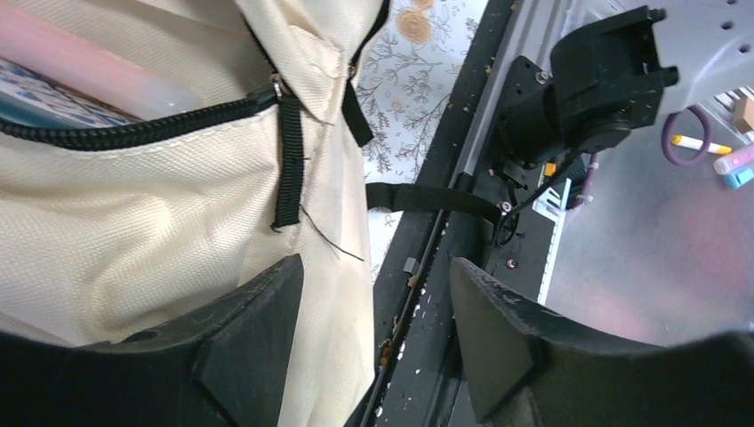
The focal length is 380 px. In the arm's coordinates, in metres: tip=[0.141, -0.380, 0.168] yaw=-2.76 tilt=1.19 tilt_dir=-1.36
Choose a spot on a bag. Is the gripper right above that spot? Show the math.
Bag: at (156, 208)
Spot straight below the gripper: (295, 294)
Error right in the image ≈ -0.075 m
Error up in the image ≈ 0.010 m
Image right, in the arm's axes = (cos(yaw), sin(yaw)) = (cos(-2.76), sin(-2.76)) = (-0.928, -0.372)
Image up, in the arm's axes = (-sin(yaw), cos(yaw)) = (0.372, -0.928)
Move = error right * image right + error up * image up = -0.075 * (-0.928, -0.372) + 0.010 * (0.372, -0.928) = (0.073, 0.019) m
New position = tip + move = (0.141, -0.380) + (0.073, 0.019) = (0.214, -0.361) m
Distance to move = sqrt(0.073^2 + 0.019^2) = 0.075 m
Lined up (within 0.02 m)? 0.075 >= 0.02, so no
